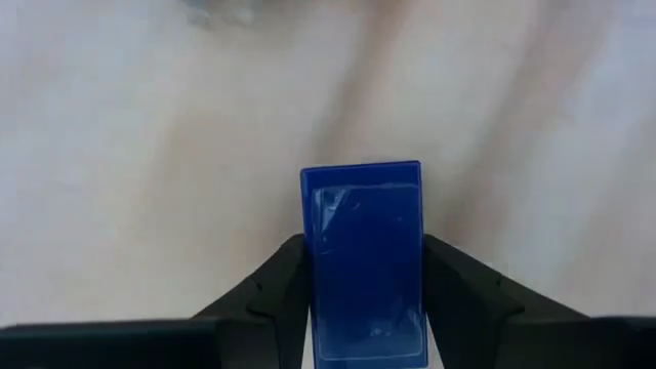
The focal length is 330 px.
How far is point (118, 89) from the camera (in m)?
0.116
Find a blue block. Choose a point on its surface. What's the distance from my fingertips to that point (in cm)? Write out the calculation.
Where the fingertips would meet: pixel (361, 245), depth ≈ 11.0 cm
Blue block: pixel (361, 198), depth ≈ 8.6 cm
Forward = object depth - fingertip depth = 8.6 - 11.0 = -2.4 cm
Right of the fingertips ≈ -0.2 cm
Down from the fingertips ≈ -1.6 cm
Total distance = √(forward² + right² + down²) = √((-2.4)² + (-0.2)² + (-1.6)²) = 2.9 cm
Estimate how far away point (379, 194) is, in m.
0.086
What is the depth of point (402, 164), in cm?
8.7
